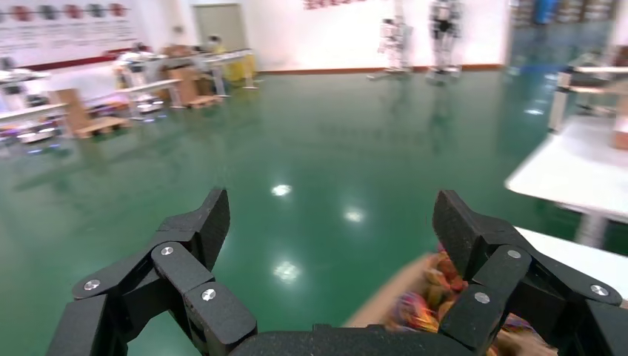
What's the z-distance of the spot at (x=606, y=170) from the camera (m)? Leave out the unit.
1.388
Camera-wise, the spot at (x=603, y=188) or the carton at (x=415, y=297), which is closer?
carton at (x=415, y=297)
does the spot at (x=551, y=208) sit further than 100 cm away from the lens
yep
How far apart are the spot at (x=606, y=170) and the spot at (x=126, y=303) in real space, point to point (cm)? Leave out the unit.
185.6
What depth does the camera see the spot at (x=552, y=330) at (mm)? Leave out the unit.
98
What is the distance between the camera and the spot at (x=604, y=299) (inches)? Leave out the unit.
3.5
